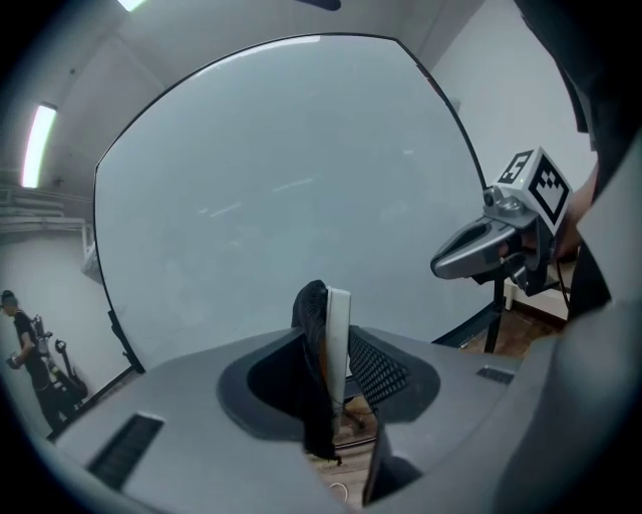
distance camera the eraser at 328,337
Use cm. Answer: 10.6 centimeters, roughly.
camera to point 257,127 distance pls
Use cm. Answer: The depth is 21.6 centimeters.
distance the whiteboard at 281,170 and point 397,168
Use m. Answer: It comes to 0.208 meters.
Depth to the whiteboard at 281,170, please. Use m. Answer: Its depth is about 0.230 meters.
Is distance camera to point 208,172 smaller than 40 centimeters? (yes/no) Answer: Yes
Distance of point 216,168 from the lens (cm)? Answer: 22.1 centimeters or so.
